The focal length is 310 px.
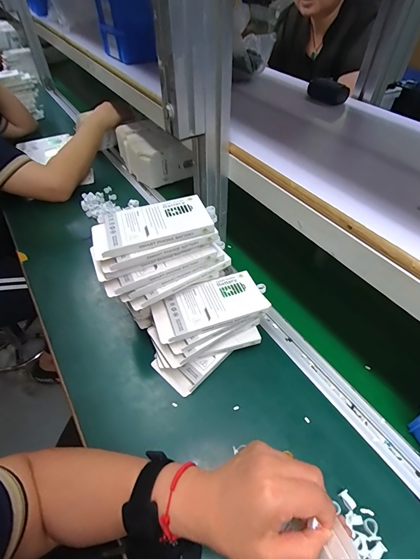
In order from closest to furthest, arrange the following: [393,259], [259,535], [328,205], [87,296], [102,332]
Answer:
[259,535], [393,259], [328,205], [102,332], [87,296]

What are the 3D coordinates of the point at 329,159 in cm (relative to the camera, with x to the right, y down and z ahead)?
(23.4, -23.6, 60.7)

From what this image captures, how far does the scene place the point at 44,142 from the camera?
86.0cm

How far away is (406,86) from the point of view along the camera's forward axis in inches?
85.40

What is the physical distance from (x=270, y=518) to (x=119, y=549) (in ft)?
0.647

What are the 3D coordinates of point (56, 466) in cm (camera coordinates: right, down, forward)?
(-15.8, 19.2, 31.8)

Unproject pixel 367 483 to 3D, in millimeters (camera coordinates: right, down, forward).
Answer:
(184, 238, 361)

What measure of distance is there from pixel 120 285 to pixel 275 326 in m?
0.264

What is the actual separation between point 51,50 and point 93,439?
4.740 ft

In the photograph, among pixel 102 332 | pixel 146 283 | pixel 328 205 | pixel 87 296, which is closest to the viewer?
pixel 328 205

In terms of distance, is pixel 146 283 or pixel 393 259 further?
pixel 146 283

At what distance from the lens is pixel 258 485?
0.234 m

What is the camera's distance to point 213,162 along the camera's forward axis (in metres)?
0.439

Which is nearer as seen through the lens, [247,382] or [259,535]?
[259,535]

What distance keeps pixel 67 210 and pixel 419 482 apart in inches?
31.36

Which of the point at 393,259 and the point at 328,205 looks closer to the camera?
the point at 393,259

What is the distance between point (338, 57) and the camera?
36.69 inches

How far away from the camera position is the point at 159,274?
39.7 centimetres

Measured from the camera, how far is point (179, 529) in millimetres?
255

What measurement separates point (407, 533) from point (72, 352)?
0.471 metres

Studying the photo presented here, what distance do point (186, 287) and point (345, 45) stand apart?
94.8 centimetres

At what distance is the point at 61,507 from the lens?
0.296 m

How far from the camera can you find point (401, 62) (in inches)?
20.63
